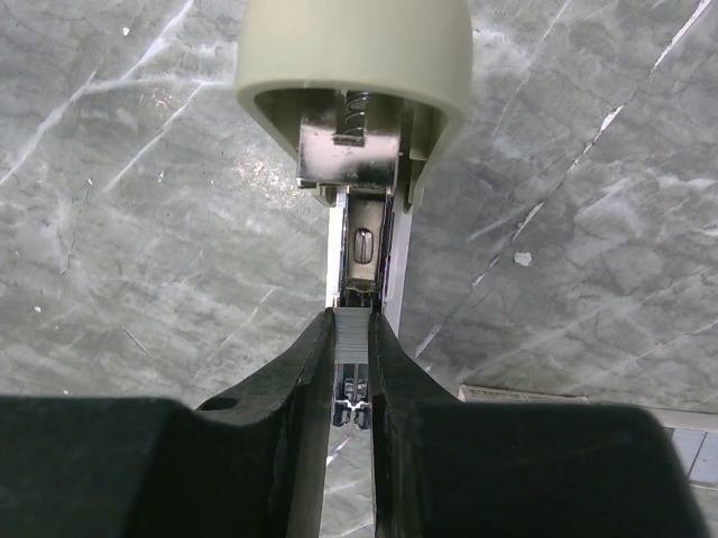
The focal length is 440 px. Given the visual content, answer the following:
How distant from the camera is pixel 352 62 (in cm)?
6.2

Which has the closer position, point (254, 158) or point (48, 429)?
point (48, 429)

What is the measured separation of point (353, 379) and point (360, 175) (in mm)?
81

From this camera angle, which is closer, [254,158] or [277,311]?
[254,158]

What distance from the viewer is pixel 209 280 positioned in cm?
18.3

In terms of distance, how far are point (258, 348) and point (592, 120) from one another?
0.517ft

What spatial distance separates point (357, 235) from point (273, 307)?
0.06 m

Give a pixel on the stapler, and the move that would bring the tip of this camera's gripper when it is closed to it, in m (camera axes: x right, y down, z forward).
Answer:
(365, 241), offset (0.005, -0.026, -0.007)

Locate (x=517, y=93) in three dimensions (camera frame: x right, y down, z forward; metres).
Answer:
(0.051, -0.059, 0.149)

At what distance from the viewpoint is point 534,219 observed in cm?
16.4

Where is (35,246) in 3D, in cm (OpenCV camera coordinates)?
(-13.9, -0.9, 18.3)

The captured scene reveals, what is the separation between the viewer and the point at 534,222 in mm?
165

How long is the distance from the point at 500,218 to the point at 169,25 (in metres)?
0.14

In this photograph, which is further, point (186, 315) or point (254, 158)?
point (186, 315)

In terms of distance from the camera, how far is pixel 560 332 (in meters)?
0.18

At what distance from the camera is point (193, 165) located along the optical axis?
16.6 centimetres

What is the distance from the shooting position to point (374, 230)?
5.51 inches

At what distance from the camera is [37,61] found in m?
0.16
